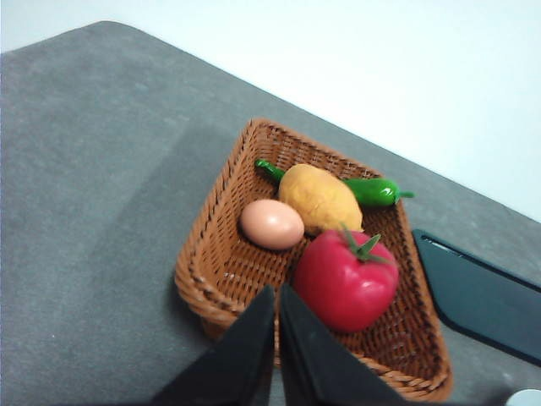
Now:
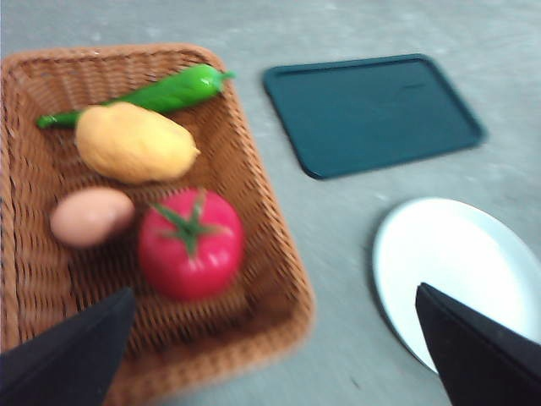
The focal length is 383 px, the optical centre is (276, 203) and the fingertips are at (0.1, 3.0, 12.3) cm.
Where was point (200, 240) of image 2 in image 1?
[367, 262]
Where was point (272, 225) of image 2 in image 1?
[421, 301]
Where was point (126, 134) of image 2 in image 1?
[326, 184]
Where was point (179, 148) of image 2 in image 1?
[355, 215]
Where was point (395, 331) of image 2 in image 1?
out of view
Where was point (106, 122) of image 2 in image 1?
[313, 172]
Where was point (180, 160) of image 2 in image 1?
[351, 224]
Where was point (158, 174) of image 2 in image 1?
[330, 224]
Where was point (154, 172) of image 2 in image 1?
[329, 220]
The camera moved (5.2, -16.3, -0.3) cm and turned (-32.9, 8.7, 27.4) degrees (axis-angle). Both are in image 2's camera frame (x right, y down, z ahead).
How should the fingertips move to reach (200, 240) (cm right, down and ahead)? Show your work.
In image 1: (367, 262)
Lens distortion: small
With the camera's turn undone = (367, 262) rotated by (32.9, -8.7, -27.4) degrees = (276, 1)
Shift in y = 1 − 240 = -239 px
Pixels from centre = 1 − 203 = -202 px
Depth = (focal length × move down − pixels from centre × move ahead) ÷ shift = (383 × (-16.3) − (-202) × (-0.3)) ÷ (-239) = (-6242.9 − 60.6) ÷ (-239) = -6303.5 ÷ (-239) = 26.4 cm
Right of the camera = (x − centre x) × depth ÷ focal length = (200 − 276) × 26.4 ÷ 383 = -5.2 cm
Down from the camera = (y − centre y) × depth ÷ focal length = (240 − 203) × 26.4 ÷ 383 = 2.6 cm
From the fingertips = (right, down, depth) − fingertips = (-5.2, 2.6, 26.4) − (0.1, 3.0, 12.3) = (-5.3, -0.4, 14.1) cm
Is that point where the fingertips would close? no
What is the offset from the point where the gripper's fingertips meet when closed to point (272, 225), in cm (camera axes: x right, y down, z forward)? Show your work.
In image 1: (421, 301)
Lens distortion: small
With the camera's turn undone = (421, 301) rotated by (32.9, -8.7, -27.4) degrees = (341, 16)
Shift in y = 16 − 225 = -209 px
Pixels from centre = 16 − 203 = -187 px
Depth = (focal length × move down − pixels from centre × move ahead) ÷ shift = (383 × (-16.3) − (-187) × (-0.3)) ÷ (-209) = (-6242.9 − 56.1) ÷ (-209) = -6299 ÷ (-209) = 30.1 cm
Right of the camera = (x − centre x) × depth ÷ focal length = (272 − 276) × 30.1 ÷ 383 = -0.3 cm
Down from the camera = (y − centre y) × depth ÷ focal length = (225 − 203) × 30.1 ÷ 383 = 1.7 cm
From the fingertips = (right, down, depth) − fingertips = (-0.3, 1.7, 30.1) − (0.1, 3.0, 12.3) = (-0.4, -1.3, 17.8) cm
Is that point where the fingertips would close? no
